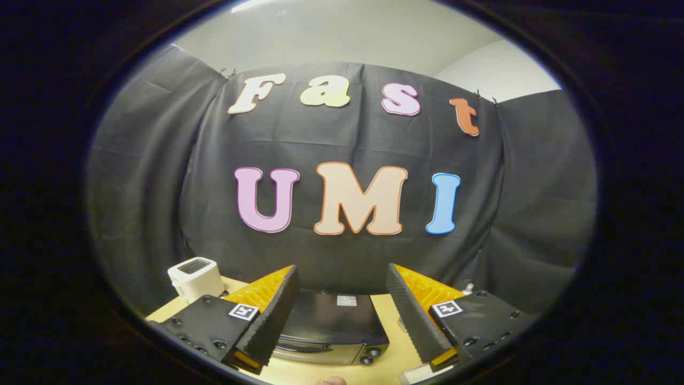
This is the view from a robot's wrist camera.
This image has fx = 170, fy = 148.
the spot at x=242, y=108 distance from the small square marker tag @ x=243, y=312 = 38 in
distance camera to the small square marker tag @ x=243, y=312 = 2 in
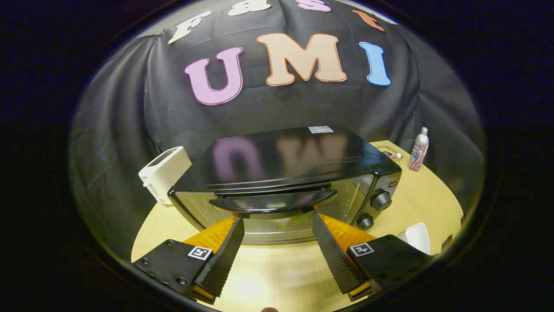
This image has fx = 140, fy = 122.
the shut glossy black toaster oven @ x=285, y=173 distance from the spot at x=184, y=199 = 6 in
distance camera to the spot at x=275, y=112 = 22 in
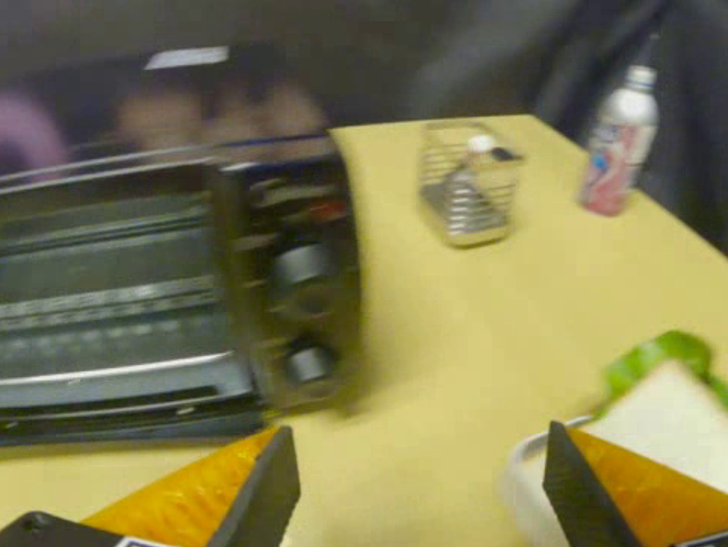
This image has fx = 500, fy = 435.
the toaster oven @ x=87, y=287 distance from the sandwich @ x=684, y=426 = 14 in
distance camera to the sandwich @ x=684, y=426 = 7 in
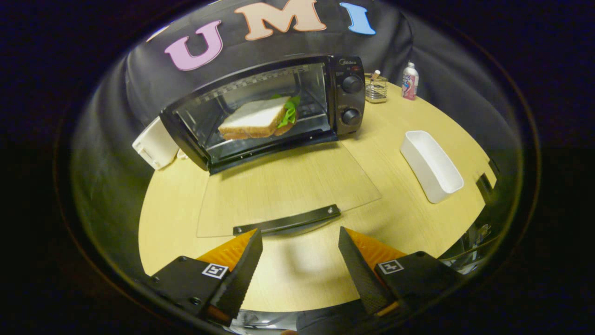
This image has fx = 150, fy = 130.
the spot at x=293, y=151 distance from the spot at x=309, y=250 = 9 in
distance camera to the spot at x=309, y=250 = 7 in
